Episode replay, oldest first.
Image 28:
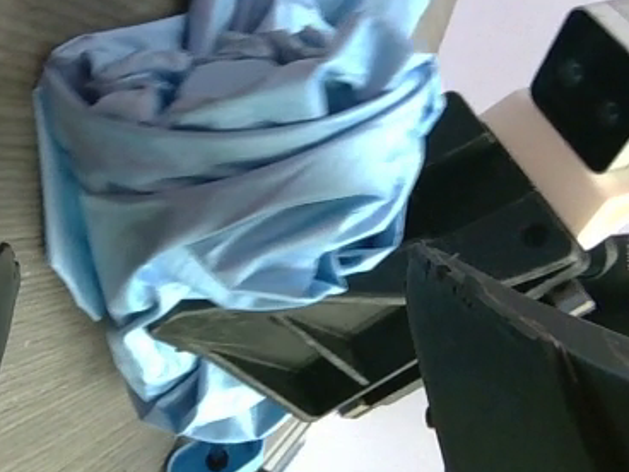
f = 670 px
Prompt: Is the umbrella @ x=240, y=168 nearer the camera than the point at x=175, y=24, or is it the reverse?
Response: umbrella @ x=240, y=168

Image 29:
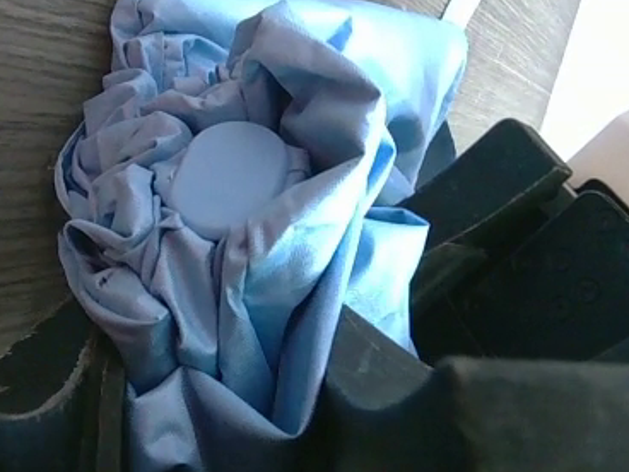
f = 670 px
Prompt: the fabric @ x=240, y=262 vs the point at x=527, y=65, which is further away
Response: point at x=527, y=65

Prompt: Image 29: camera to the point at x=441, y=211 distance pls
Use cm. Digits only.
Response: 17.9

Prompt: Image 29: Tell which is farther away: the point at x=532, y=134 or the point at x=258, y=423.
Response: point at x=532, y=134

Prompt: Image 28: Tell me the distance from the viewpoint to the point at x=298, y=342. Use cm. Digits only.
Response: 20.7

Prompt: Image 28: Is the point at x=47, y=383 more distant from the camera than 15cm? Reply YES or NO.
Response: YES

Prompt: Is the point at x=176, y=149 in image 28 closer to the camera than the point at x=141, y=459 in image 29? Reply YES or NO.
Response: NO

